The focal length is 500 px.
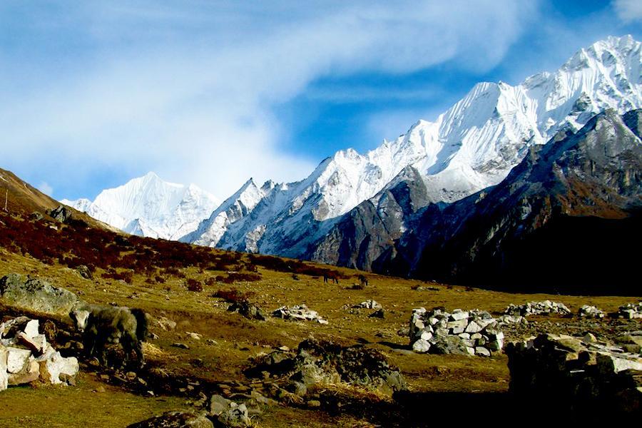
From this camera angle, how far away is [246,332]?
79.9 feet

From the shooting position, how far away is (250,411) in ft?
41.8

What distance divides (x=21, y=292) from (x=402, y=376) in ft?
51.4

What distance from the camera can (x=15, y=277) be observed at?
68.6ft

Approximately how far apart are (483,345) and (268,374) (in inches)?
513

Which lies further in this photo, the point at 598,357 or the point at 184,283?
the point at 184,283

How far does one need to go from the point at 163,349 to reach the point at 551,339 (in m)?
13.3

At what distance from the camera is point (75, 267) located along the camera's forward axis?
120 feet

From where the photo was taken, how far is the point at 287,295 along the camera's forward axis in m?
42.6

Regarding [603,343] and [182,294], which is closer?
[603,343]

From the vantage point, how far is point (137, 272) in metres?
41.9

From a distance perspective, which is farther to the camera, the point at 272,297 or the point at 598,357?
the point at 272,297

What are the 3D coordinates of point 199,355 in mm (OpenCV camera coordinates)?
(-4558, 5307, 18625)

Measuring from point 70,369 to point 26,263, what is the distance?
72.2 ft

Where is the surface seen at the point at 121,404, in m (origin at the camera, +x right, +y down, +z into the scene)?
(-5.01, 4.80, 12.49)

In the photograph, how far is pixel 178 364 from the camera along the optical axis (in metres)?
17.0

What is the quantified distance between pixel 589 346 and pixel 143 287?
30.7m

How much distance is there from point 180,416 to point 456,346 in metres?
16.5

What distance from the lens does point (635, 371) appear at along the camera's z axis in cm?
1078

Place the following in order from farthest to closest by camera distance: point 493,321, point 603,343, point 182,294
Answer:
point 182,294 > point 493,321 > point 603,343

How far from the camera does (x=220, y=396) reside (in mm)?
12914

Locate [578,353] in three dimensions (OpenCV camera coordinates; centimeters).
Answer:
(682, 370, 1317)

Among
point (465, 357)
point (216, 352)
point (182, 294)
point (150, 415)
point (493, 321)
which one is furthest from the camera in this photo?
point (182, 294)
